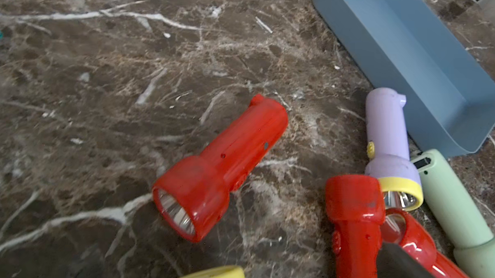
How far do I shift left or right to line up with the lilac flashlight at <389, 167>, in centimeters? 13.4 cm to the right
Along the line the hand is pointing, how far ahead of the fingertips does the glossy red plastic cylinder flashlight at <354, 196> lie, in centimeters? around 10.1 cm
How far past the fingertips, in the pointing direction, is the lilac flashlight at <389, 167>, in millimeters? around 134 mm
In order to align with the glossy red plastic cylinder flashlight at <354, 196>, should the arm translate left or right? right
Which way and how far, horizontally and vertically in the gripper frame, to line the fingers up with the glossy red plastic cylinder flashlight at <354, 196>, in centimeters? 9.0 cm to the right, 7.2 cm down
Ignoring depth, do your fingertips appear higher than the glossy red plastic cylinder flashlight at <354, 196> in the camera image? no
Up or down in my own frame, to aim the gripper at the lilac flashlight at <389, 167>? down
